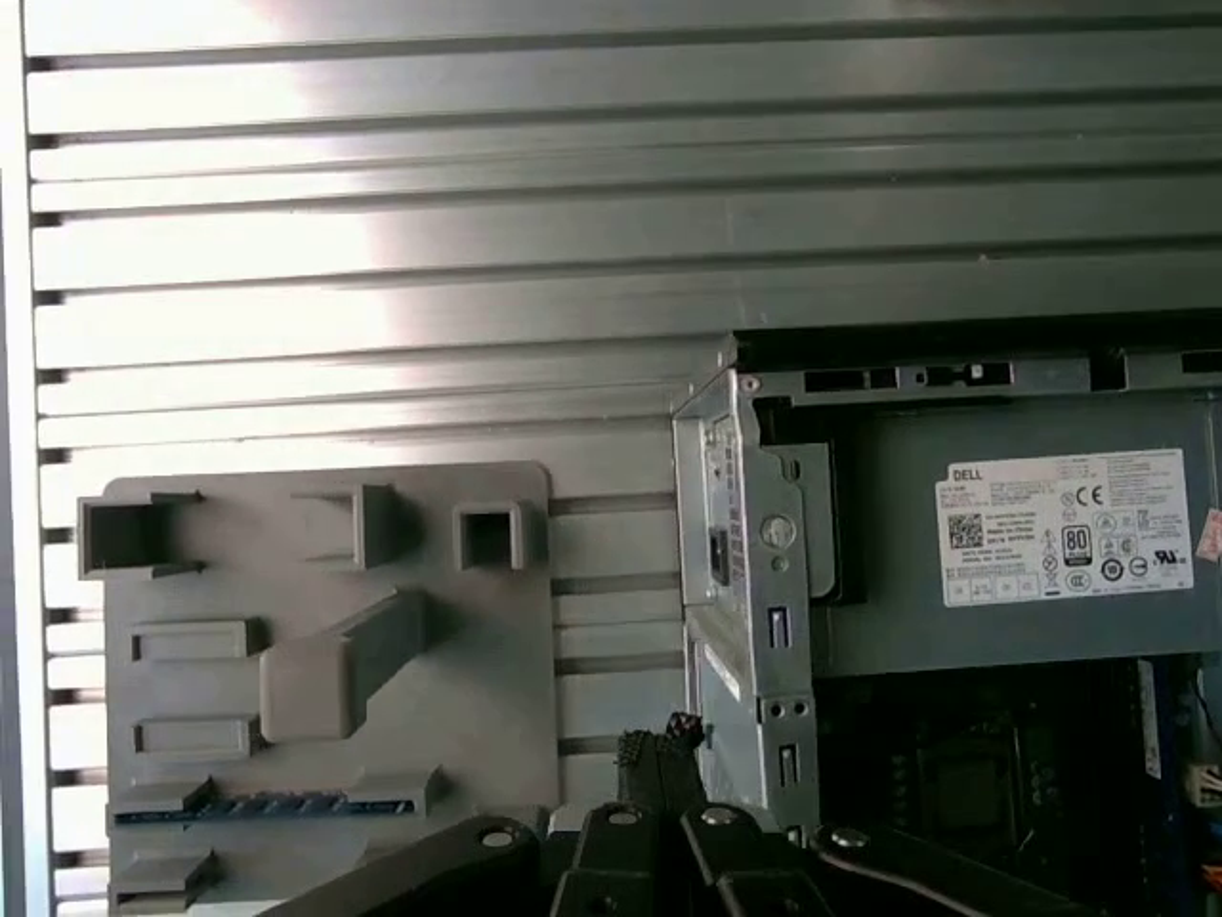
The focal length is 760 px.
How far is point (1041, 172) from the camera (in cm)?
38.9
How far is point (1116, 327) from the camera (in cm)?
21.5
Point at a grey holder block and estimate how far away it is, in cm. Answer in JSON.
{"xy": [319, 679], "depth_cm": 23.1}
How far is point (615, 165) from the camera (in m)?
0.39
